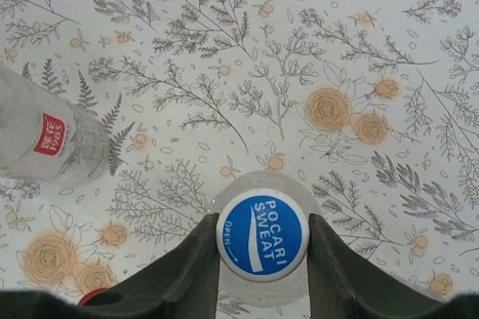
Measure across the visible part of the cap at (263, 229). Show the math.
Actual size ≈ 3.0 cm
Opposite edges: (263, 189), (263, 281)
Size in the image = 281 − 189 = 92 px
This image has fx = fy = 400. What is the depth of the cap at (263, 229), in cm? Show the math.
Distance = focal length × actual size ÷ size in the image = 400 × 3.0 ÷ 92 = 13.0 cm
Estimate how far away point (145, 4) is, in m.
0.361
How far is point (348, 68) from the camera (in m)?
0.356
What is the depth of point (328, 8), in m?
0.364
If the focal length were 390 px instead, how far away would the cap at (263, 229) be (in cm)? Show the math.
Distance = focal length × actual size ÷ size in the image = 390 × 3.0 ÷ 92 = 12.7 cm
